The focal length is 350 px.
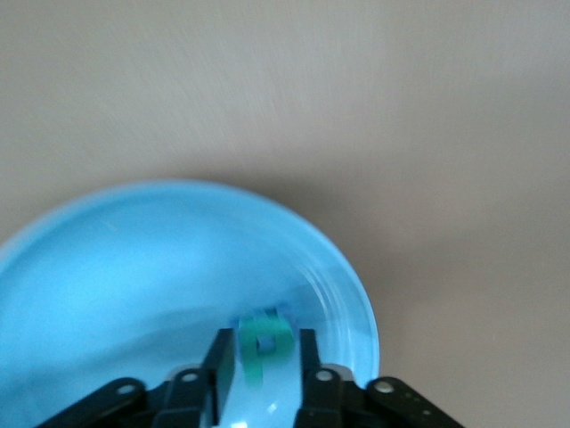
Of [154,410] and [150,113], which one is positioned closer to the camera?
[154,410]

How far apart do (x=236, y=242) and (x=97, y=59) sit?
0.348 ft

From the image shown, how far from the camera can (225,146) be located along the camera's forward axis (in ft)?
0.568

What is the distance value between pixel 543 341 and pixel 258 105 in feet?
0.798

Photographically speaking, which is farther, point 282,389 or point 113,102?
point 282,389

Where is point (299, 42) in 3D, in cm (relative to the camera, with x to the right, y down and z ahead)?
(0.6, -8.7, 17.0)

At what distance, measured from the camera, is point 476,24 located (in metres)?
0.184

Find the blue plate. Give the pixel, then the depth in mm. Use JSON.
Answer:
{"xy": [107, 267], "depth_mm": 166}

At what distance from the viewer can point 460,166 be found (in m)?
0.198

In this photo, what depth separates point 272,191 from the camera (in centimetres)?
18.2

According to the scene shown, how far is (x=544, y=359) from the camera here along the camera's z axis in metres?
0.236

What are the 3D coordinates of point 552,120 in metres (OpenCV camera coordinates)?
(0.157, -0.058, 0.203)

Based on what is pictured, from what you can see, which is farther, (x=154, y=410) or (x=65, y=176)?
(x=65, y=176)

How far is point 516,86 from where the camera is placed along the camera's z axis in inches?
7.68

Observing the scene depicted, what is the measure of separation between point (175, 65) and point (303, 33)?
6.4 centimetres

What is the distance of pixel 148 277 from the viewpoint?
0.567ft

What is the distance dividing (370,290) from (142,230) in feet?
0.424

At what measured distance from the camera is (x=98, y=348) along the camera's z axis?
174 mm
